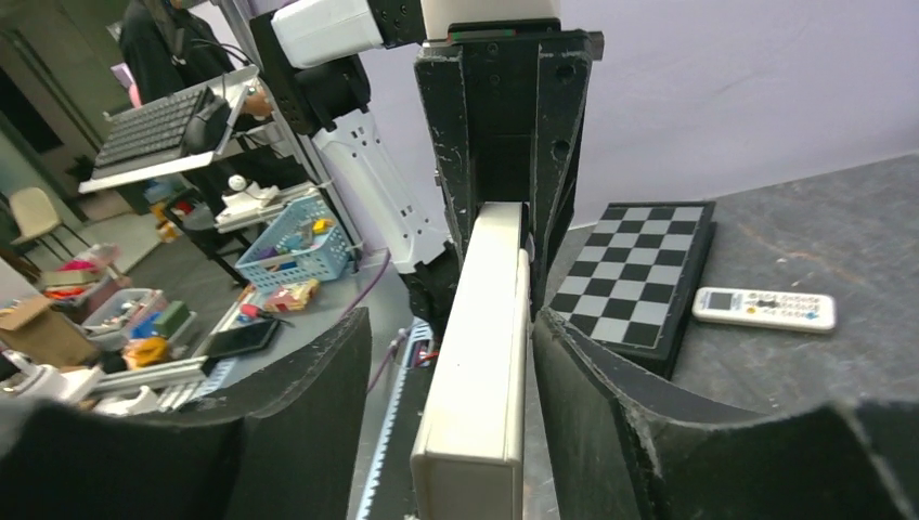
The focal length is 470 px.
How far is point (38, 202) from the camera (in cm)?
368.2
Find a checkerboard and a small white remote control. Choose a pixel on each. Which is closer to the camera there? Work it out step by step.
Checkerboard: at (623, 298), depth: about 57.1 cm
Small white remote control: at (789, 311), depth: about 49.3 cm
Depths: 49.3 < 57.1
Answer: small white remote control
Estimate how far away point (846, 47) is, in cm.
67.3
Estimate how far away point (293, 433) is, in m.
0.078
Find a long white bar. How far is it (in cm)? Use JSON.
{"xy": [467, 454], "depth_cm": 10.2}
